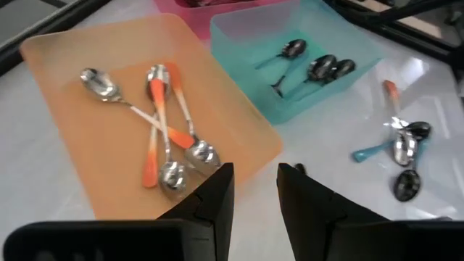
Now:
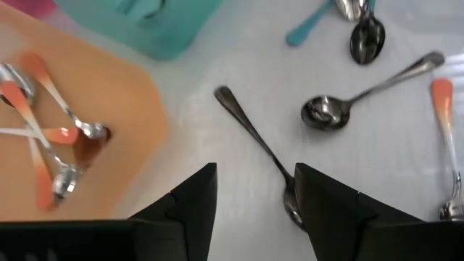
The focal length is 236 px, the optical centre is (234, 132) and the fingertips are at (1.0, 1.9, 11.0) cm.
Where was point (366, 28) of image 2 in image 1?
[408, 177]
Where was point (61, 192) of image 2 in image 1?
[170, 182]
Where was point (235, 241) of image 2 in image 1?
out of view
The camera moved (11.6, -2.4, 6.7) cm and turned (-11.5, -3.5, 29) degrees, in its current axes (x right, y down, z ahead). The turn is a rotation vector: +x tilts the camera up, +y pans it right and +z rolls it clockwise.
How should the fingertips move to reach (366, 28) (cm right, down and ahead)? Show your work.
Same point in image 1: (408, 177)
Lens distortion: small
Without the rotation = (408, 177) rotated by (11.5, 3.5, -29) degrees = (423, 33)
Shift in x = 423 - 366 = 57 px
Pixels from centre = 423 - 234 = 189 px
Depth = (focal length * move right - pixels from centre * move ahead) / shift = (236 * 11.6 - 189 * 6.7) / 57 = (2737.6 - 1266.3) / 57 = 1471.3 / 57 = 25.8 cm
Right of the camera: about 14.7 cm
Down from the camera: about -11.6 cm
From the fingertips = (right, down, depth) - fingertips = (14.7, -11.6, 25.8) - (1.0, 1.9, 11.0) = (13.7, -13.5, 14.8) cm
Would closing now pinch that exact spot? no
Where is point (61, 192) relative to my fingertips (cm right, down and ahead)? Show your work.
Same point in image 1: (170, 182)
Lens distortion: small
Without the rotation = (170, 182) rotated by (11.5, 3.5, -29) degrees = (206, 156)
Shift in x = 206 - 61 = 145 px
Pixels from centre = 206 - 234 = -28 px
Depth = (focal length * move right - pixels from centre * move ahead) / shift = (236 * 11.6 - (-28) * 6.7) / 145 = (2737.6 - (-187.6)) / 145 = 2925.2 / 145 = 20.2 cm
Right of the camera: about -15.1 cm
Down from the camera: about 5.2 cm
From the fingertips = (right, down, depth) - fingertips = (-15.1, 5.2, 20.2) - (1.0, 1.9, 11.0) = (-16.1, 3.3, 9.2) cm
Would closing now pinch that exact spot? no
